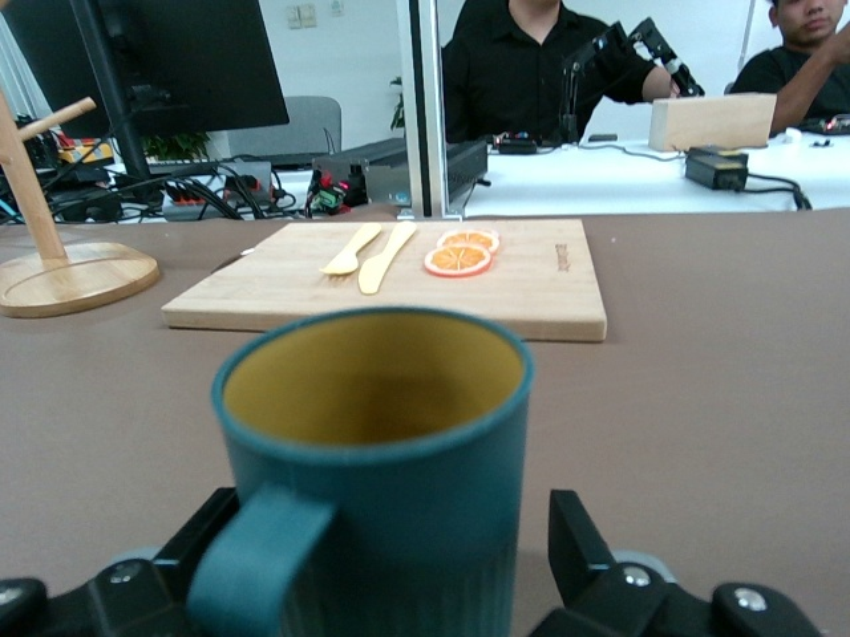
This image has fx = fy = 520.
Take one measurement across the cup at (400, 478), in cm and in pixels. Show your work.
True span ≈ 6.6 cm
Opposite edges: (229, 463), (519, 490)
Span in the image = √((519 − 229)² + (490 − 463)²) = 291 px
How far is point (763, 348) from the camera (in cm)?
31.6
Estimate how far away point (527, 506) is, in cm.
21.5
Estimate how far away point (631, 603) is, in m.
0.096
